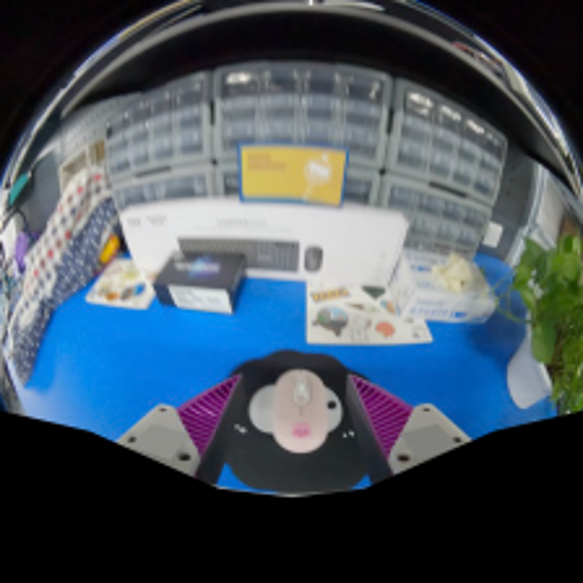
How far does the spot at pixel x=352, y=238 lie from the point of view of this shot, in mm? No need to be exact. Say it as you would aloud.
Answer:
three hundred fifty-one millimetres
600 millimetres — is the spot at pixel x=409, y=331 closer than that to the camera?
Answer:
yes
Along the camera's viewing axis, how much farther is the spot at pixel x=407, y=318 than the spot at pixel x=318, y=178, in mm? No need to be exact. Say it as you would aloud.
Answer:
sixty-three millimetres
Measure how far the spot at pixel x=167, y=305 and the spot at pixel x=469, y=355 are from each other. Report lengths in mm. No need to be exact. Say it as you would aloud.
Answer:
five hundred thirty-eight millimetres
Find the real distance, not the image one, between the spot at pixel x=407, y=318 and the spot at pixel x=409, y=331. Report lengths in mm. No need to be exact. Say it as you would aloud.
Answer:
twenty-nine millimetres
